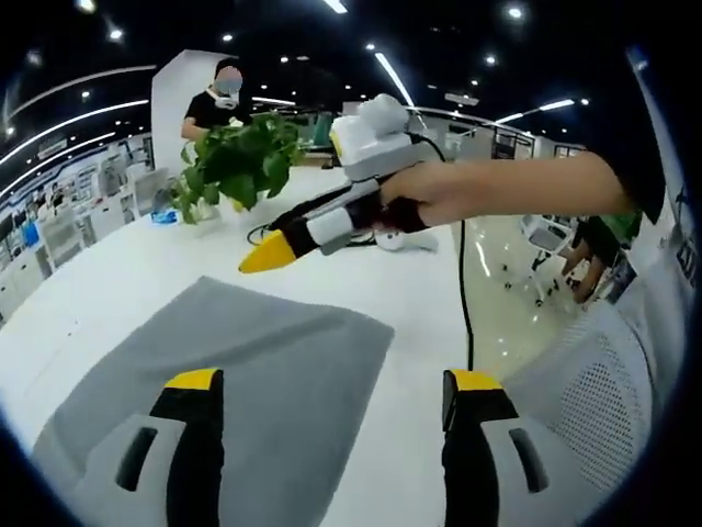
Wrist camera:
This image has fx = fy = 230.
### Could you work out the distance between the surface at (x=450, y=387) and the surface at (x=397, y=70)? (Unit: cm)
It's about 568.8cm.

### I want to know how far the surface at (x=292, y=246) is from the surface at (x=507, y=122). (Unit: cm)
I get 666.3cm.

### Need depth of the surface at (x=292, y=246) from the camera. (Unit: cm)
Looks like 17.1cm.

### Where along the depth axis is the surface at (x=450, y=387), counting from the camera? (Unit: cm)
Around 9.2cm.

